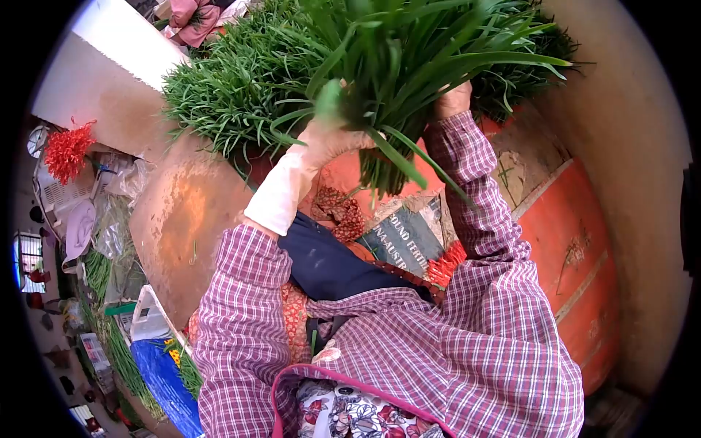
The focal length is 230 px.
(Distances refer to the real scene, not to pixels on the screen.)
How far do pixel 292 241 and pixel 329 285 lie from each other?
11.5cm

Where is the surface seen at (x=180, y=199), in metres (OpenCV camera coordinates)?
(-0.450, -0.054, 0.441)

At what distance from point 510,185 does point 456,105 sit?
67.4 centimetres

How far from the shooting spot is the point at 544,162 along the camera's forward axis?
0.693 meters

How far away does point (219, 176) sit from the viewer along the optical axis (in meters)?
0.439

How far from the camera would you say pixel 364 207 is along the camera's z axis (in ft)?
2.444

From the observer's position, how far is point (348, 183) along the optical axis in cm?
78.3

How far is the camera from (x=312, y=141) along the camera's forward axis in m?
0.243

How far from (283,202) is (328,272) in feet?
0.734

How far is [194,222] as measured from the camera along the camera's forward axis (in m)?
0.425

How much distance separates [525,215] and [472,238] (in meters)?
0.608

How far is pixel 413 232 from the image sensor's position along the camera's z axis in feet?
2.448

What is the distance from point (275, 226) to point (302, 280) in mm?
210

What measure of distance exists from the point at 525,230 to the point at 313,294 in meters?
0.785

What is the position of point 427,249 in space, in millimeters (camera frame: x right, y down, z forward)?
(240, 98, 734)

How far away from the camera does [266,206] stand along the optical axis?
233mm

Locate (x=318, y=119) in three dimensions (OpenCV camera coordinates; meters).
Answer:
(-0.047, -0.126, 0.257)

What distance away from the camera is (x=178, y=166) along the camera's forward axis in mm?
456
